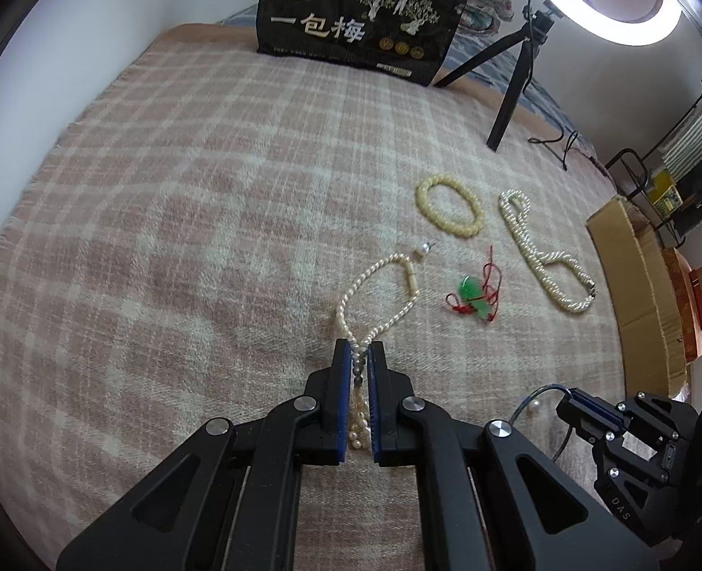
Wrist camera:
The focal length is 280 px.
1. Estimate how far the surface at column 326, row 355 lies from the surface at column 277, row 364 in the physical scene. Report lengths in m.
0.025 meters
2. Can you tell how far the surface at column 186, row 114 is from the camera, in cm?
17.5 centimeters
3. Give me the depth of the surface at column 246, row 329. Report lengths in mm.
131 millimeters
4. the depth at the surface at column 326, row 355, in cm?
13.7 centimeters
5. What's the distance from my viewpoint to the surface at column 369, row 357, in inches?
4.3 inches
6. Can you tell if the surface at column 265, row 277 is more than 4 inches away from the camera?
yes
